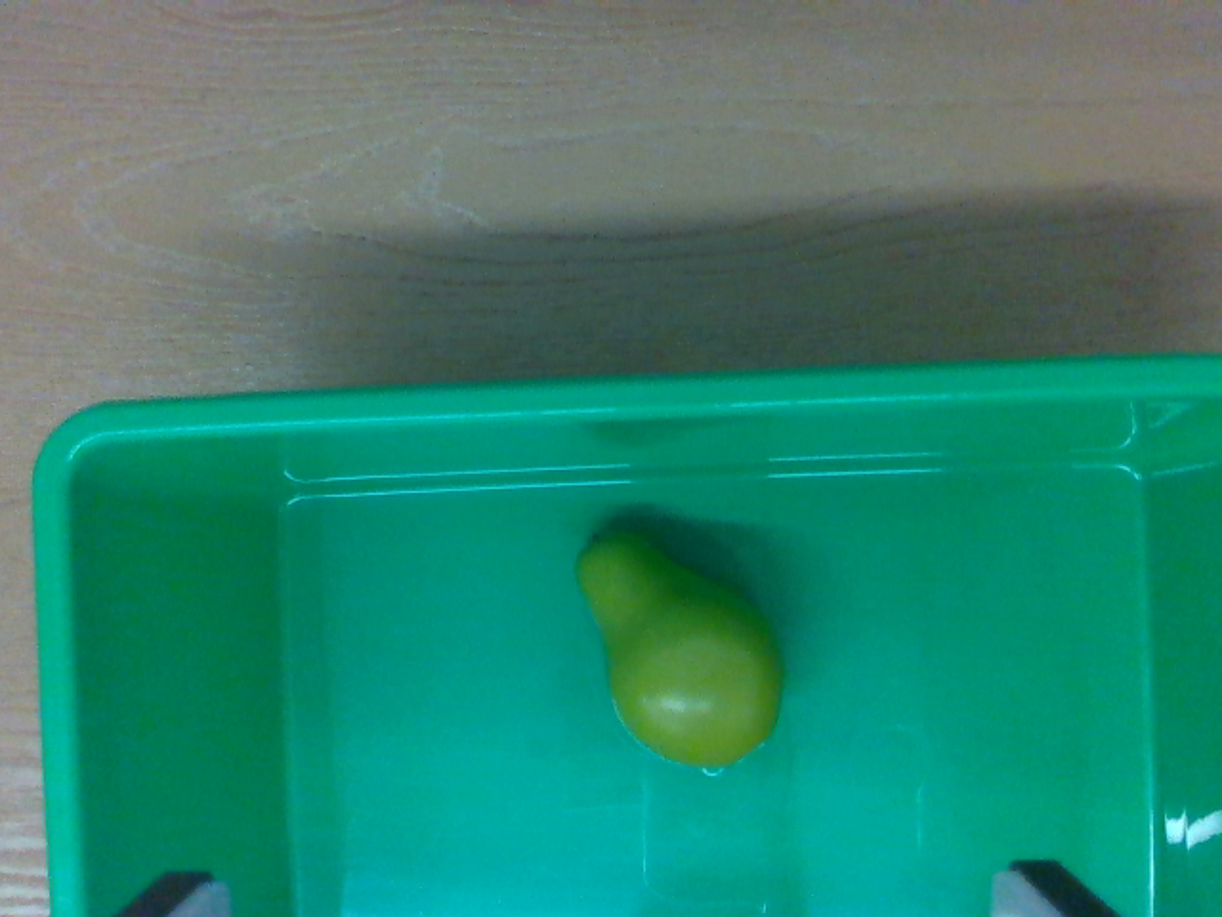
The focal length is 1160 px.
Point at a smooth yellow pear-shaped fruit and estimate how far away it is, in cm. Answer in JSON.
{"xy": [694, 658], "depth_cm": 41.5}
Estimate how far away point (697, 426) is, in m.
0.373
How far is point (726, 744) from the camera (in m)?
0.415
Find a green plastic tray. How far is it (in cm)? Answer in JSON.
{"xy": [325, 692], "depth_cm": 47.8}
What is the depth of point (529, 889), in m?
0.476
